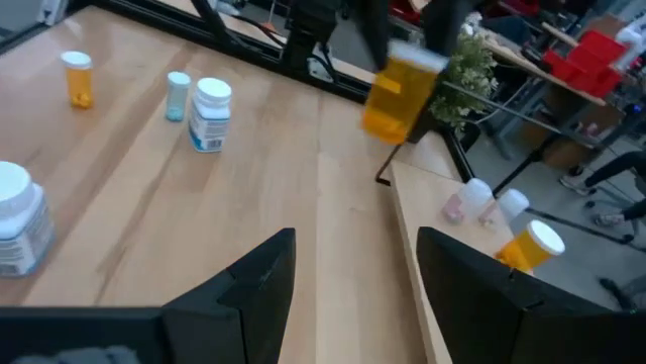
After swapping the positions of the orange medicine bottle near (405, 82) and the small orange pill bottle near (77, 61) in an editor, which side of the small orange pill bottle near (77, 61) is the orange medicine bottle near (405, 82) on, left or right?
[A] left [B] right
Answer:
A
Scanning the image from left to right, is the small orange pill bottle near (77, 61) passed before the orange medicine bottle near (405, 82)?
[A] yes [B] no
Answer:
A
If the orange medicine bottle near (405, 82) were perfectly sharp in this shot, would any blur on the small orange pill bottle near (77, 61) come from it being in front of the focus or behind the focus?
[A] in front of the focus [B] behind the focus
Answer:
B
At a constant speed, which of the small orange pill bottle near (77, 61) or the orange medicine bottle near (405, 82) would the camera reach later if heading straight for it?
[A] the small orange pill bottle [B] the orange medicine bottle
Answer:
A
